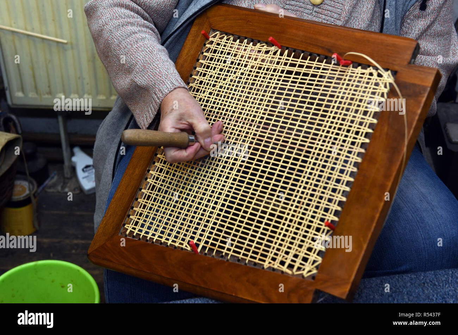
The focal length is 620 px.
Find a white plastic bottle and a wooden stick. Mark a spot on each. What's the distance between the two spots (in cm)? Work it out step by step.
White plastic bottle: pixel (84, 170), depth ≈ 217.5 cm
Wooden stick: pixel (155, 138), depth ≈ 97.1 cm
Difference across the image ≈ 39.9 cm
Depth difference = 217.5 - 97.1 = 120.4 cm
Distance = sqrt(difference across the image^2 + depth difference^2) = sqrt(39.9^2 + 120.4^2) = 126.8 cm
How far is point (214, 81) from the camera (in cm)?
109.1
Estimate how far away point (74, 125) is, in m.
2.307
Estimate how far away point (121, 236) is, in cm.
102.7
